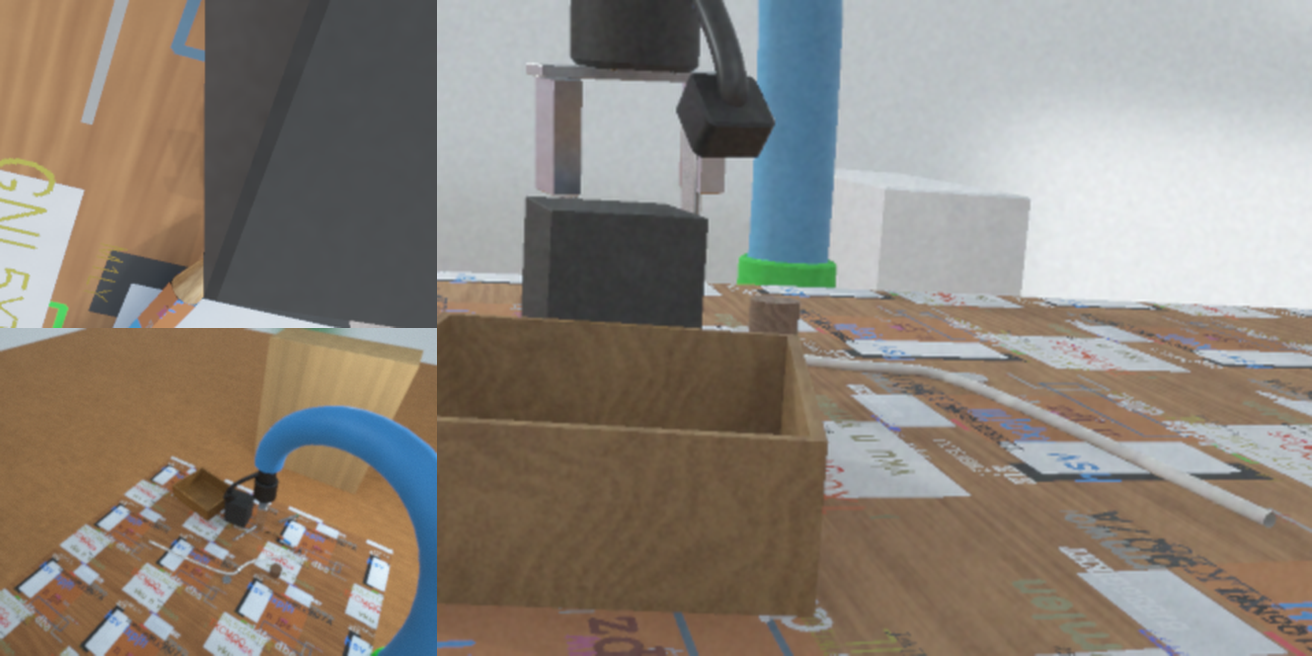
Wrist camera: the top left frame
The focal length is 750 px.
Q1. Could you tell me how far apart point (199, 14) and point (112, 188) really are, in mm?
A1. 53 mm.

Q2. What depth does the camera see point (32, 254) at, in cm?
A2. 19.8 cm.

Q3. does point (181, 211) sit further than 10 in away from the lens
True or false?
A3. False.

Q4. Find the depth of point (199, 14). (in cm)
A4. 15.0 cm.

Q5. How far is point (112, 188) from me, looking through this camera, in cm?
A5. 18.2 cm.

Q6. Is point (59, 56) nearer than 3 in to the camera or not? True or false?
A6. False.

